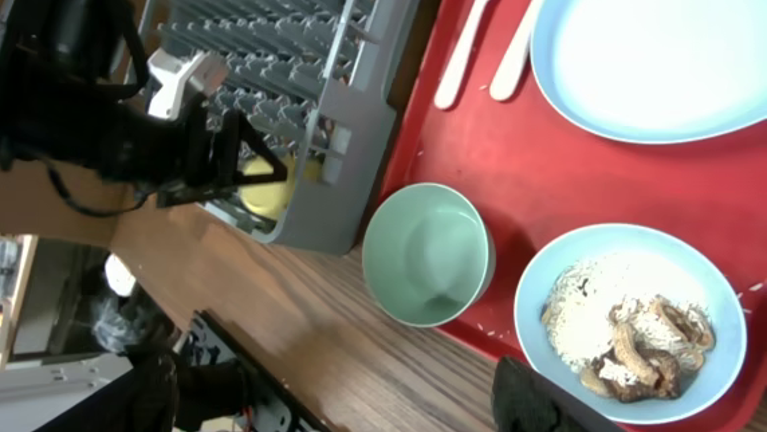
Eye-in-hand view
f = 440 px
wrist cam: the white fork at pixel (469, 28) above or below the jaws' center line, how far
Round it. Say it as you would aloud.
Up: six centimetres.
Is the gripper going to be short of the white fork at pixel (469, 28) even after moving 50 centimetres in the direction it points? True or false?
False.
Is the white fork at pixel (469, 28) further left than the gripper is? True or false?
False.
